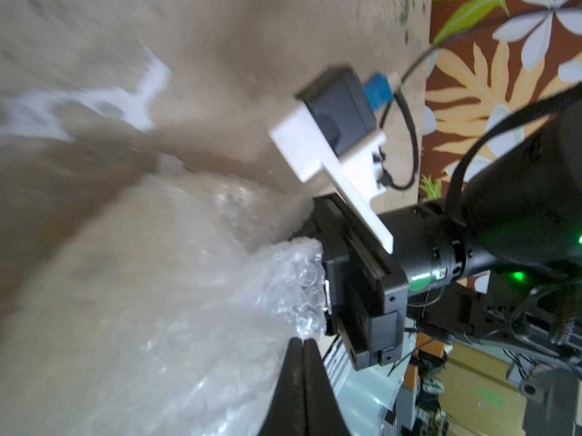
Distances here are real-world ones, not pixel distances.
**Question:** Please determine how far apart point (576, 48) and point (216, 138) are. No need to be exact. Use a full sentence.
**Answer:** A string stretched from point (576, 48) to point (216, 138) would measure 617 millimeters.

**Question:** At what distance from the camera does point (364, 87) appear? No need to be exact. Use a full sentence.
**Answer:** The depth of point (364, 87) is 117 millimeters.

**Question:** Is it the case that point (455, 86) is closer to the camera than point (576, 48)? (yes/no)
**Answer:** no

**Question:** If you stretched a string from point (455, 86) straight to point (467, 88), how long would it be? No need to be exact. Use a full sentence.
**Answer:** In the real scene, point (455, 86) and point (467, 88) are separated by 25 millimeters, point to point.

**Question:** how far apart point (350, 296) and point (364, 87)
No need to be exact. Use a full sentence.
**Answer:** Going straight from point (350, 296) to point (364, 87) covers 108 millimeters.

**Question:** What is the distance between the camera and point (350, 296)? No need to be exact. Use a full sentence.
**Answer:** As far as I can tell, point (350, 296) is 145 millimeters from the camera.

**Question:** Estimate depth: point (216, 138). No need to be exact. Use a full sentence.
**Answer:** From where the picture was taken, point (216, 138) is about 148 millimeters away.

